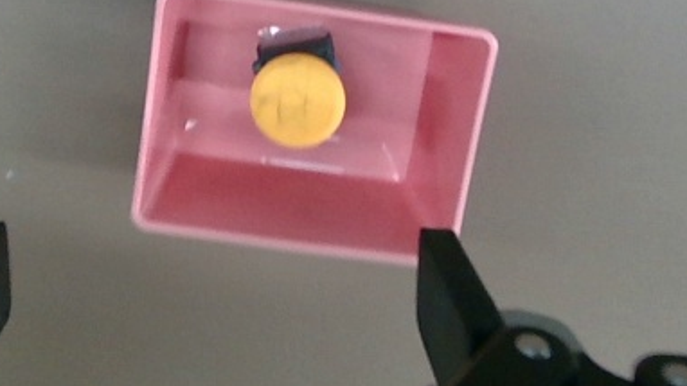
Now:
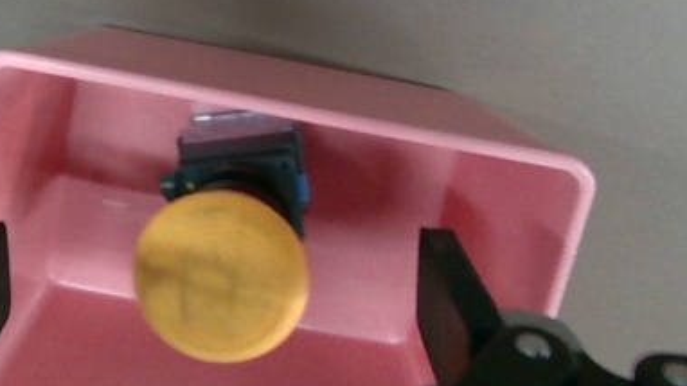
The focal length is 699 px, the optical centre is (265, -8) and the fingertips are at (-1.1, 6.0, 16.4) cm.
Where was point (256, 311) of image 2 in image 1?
[318, 114]
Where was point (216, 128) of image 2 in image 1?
[282, 36]
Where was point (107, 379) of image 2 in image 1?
[220, 192]
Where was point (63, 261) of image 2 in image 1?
[182, 132]
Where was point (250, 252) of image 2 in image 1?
[313, 82]
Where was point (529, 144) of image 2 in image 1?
[460, 25]
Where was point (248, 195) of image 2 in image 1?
[309, 56]
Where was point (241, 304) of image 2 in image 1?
[310, 111]
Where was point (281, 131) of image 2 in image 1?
[320, 37]
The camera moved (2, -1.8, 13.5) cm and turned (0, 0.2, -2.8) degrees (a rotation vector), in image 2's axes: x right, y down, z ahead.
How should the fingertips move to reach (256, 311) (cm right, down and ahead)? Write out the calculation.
In image 1: (318, 114)
Lens distortion: small
Without the rotation = (318, 114) rotated by (0, -0.2, 2.8) degrees = (310, 116)
Shift in y = 116 - 311 = -195 px
Pixels from centre = 116 - (-8) = 124 px
Depth = (focal length × move down - pixels from centre × move ahead) / shift = (699 × (-1.8) - 124 × 13.5) / (-195) = (-1258.2 - 1674) / (-195) = -2932.2 / (-195) = 15.0 cm
Right of the camera = (x - centre x) × depth / focal length = (256 - 265) × 15.0 / 699 = -0.2 cm
Down from the camera = (y - centre y) × depth / focal length = (311 - (-8)) × 15.0 / 699 = 6.8 cm
Offset = (right, down, depth) - fingertips = (-0.2, 6.8, 15.0) - (-1.1, 6.0, 16.4) = (0.9, 0.8, -1.4) cm
Would closing now pinch that exact spot? yes
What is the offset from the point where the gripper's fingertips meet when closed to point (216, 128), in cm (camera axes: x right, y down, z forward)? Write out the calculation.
In image 1: (282, 36)
Lens distortion: small
Without the rotation = (282, 36) rotated by (0, -0.2, 2.8) degrees = (277, 37)
Shift in y = 37 - 128 = -91 px
Pixels from centre = 37 - (-8) = 45 px
Depth = (focal length × move down - pixels from centre × move ahead) / shift = (699 × (-1.8) - 45 × 13.5) / (-91) = (-1258.2 - 607.5) / (-91) = -1865.7 / (-91) = 20.5 cm
Right of the camera = (x - centre x) × depth / focal length = (216 - 265) × 20.5 / 699 = -1.4 cm
Down from the camera = (y - centre y) × depth / focal length = (128 - (-8)) × 20.5 / 699 = 4.0 cm
Offset = (right, down, depth) - fingertips = (-1.4, 4.0, 20.5) - (-1.1, 6.0, 16.4) = (-0.3, -2.0, 4.1) cm
Would closing now pinch that exact spot? no
